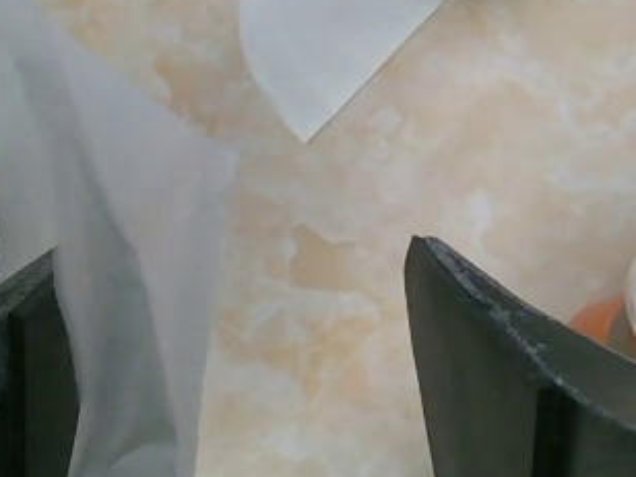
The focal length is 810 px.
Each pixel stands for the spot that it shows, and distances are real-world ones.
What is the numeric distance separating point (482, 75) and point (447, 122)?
3.3cm

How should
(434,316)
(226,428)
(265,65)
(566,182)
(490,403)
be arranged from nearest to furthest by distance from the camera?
(490,403), (434,316), (226,428), (566,182), (265,65)

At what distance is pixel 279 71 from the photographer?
16.44 inches

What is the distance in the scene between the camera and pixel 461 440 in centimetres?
12.2

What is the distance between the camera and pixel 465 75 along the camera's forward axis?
0.411 metres

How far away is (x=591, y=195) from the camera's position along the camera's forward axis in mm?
385

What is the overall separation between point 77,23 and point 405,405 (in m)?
0.269

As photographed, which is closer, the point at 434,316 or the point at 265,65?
the point at 434,316

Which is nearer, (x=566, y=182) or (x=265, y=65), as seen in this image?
(x=566, y=182)

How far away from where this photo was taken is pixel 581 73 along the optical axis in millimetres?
407

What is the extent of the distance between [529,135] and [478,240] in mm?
61

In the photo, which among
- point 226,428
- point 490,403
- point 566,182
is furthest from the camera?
point 566,182

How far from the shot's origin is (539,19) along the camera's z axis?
41.9 cm

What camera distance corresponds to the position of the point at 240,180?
1.317ft

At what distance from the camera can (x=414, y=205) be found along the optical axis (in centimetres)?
39.0

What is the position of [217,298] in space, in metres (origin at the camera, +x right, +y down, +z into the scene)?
(-0.047, 0.027, 0.382)

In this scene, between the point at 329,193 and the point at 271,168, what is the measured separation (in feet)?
0.105

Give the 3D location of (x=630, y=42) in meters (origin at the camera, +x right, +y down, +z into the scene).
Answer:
(0.159, -0.100, 0.411)

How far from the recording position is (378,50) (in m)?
0.418

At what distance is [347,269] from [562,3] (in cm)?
18.4

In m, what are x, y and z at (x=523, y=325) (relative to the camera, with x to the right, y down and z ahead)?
(0.027, 0.011, 0.110)

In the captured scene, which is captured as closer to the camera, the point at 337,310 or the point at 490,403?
the point at 490,403

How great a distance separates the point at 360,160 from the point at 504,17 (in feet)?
0.366
